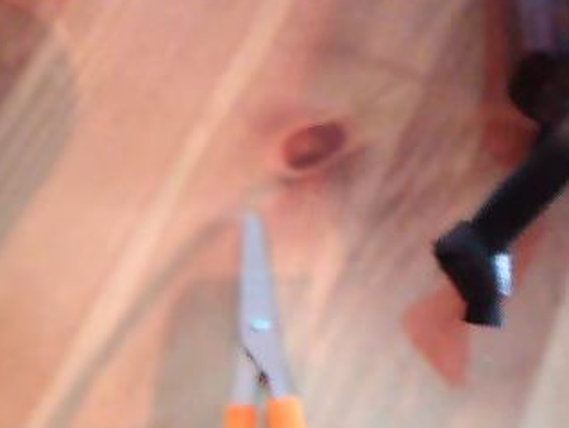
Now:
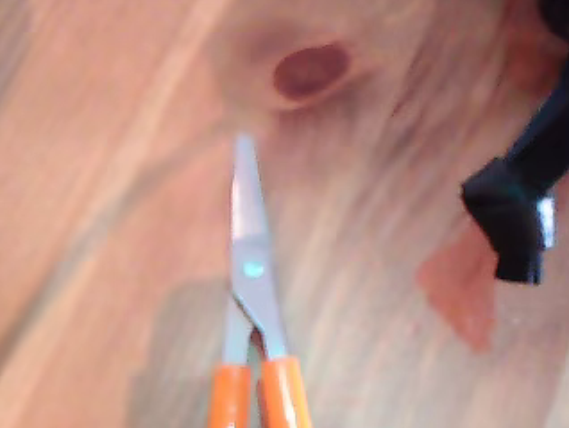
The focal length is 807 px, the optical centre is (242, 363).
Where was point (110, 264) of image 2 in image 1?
[137, 308]
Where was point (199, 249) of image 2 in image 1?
[213, 296]
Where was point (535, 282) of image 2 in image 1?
[497, 326]
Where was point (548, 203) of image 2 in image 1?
[505, 258]
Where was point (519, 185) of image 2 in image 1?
[480, 243]
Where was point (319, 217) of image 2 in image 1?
[317, 269]
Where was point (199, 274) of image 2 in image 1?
[213, 317]
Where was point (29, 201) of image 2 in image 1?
[70, 254]
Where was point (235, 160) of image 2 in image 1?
[246, 220]
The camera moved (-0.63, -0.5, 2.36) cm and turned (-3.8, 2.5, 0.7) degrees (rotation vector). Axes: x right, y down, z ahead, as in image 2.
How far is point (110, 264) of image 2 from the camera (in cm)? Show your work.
Match in image 1: (137, 308)
Lens distortion: small
With the camera's turn undone = (137, 308) rotated by (3.8, -2.5, -0.7) degrees = (99, 255)
Shift in x = 99 − 110 = -11 px
Pixels from centre = 99 − 242 = -143 px
Depth = (focal length × move right − pixels from centre × move ahead) / shift = (807 × (-0.63) − (-143) × 2.36) / (-11) = (-508.41 − (-337.48)) / (-11) = -170.93 / (-11) = 15.5 cm
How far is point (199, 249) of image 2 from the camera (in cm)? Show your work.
Match in image 1: (213, 296)
Lens distortion: small
With the camera's turn undone = (213, 296) rotated by (3.8, -2.5, -0.7) degrees = (176, 242)
Shift in x = 176 − 199 = -23 px
Pixels from centre = 176 − 242 = -66 px
Depth = (focal length × move right − pixels from centre × move ahead) / shift = (807 × (-0.63) − (-66) × 2.36) / (-23) = (-508.41 − (-155.76)) / (-23) = -352.65 / (-23) = 15.3 cm
